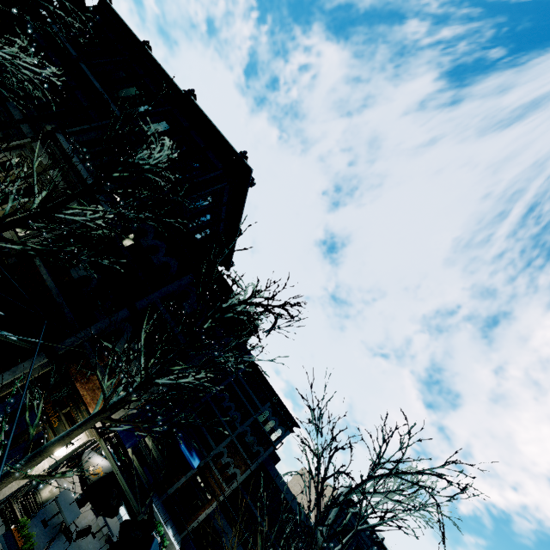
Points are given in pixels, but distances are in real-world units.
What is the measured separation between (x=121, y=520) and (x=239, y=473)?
398 inches

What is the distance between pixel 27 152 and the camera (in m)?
12.2

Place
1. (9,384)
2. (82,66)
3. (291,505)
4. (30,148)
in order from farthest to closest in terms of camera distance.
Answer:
(291,505) > (82,66) > (30,148) > (9,384)

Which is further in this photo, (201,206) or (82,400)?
(201,206)

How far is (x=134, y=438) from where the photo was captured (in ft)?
29.8

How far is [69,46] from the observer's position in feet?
50.5

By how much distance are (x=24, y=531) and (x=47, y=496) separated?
2248 mm

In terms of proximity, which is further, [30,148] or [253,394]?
[253,394]

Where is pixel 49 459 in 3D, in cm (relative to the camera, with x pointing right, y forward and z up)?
(-678, 827, -554)

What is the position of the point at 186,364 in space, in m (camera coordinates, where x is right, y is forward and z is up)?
(-3.24, 10.02, -3.27)

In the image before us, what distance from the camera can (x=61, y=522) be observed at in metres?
10.2

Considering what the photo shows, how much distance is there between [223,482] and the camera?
74.2 ft

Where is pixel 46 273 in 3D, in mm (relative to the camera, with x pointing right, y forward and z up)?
(-8679, 10461, 49)

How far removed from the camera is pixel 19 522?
7500mm

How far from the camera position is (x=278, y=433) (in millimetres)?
25312

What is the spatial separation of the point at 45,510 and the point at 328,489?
2928 centimetres

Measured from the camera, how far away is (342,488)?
27.5 meters

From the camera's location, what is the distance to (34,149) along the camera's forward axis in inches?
480

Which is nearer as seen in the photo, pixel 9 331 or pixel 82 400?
pixel 82 400

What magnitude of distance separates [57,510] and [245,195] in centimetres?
1624

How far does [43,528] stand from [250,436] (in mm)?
16752

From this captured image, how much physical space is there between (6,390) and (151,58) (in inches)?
711

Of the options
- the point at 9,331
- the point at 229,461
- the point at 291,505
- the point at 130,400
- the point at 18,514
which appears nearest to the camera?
the point at 130,400
